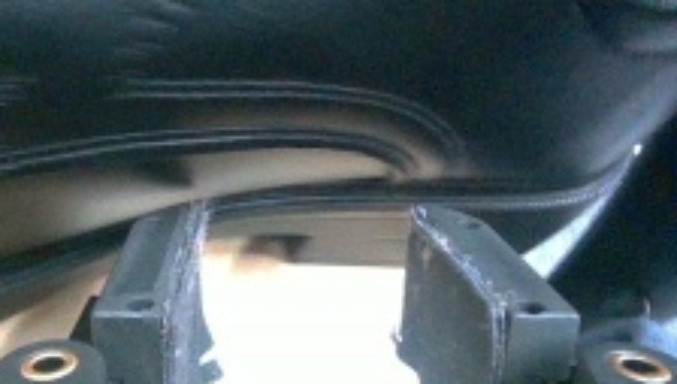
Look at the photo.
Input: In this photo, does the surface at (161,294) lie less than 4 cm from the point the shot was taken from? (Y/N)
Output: N
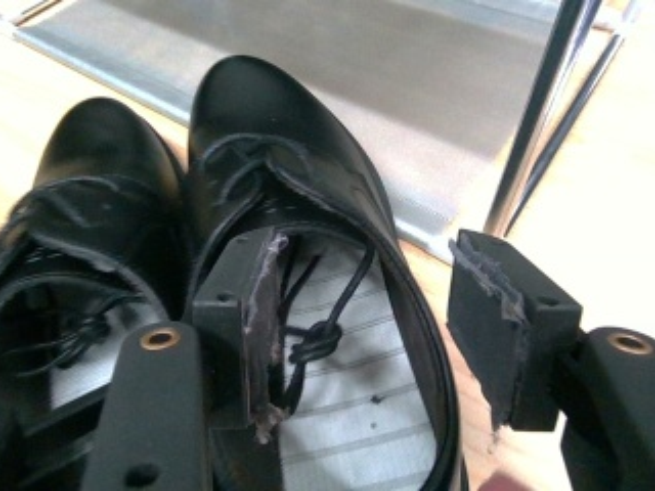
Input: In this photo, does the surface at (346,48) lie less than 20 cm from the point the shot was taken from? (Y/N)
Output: N
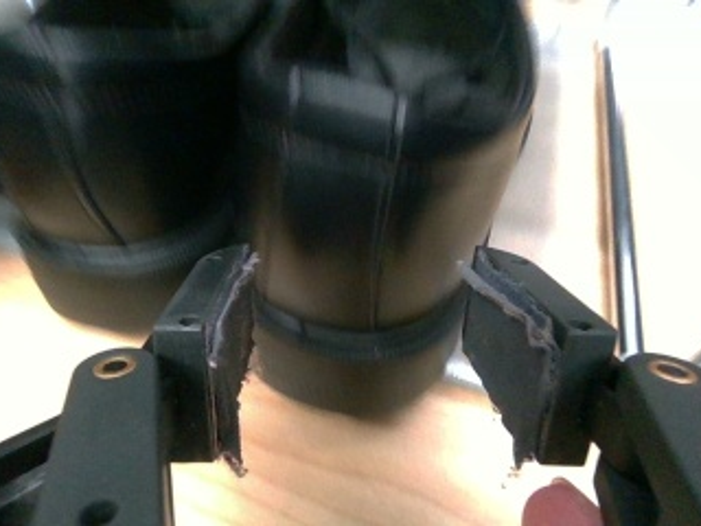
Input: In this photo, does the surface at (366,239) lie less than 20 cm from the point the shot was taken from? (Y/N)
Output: Y
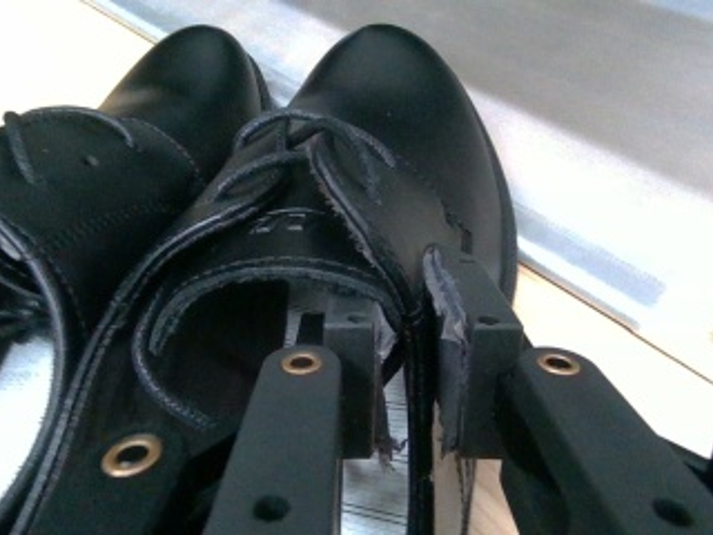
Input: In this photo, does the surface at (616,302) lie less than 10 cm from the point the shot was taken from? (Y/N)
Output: N
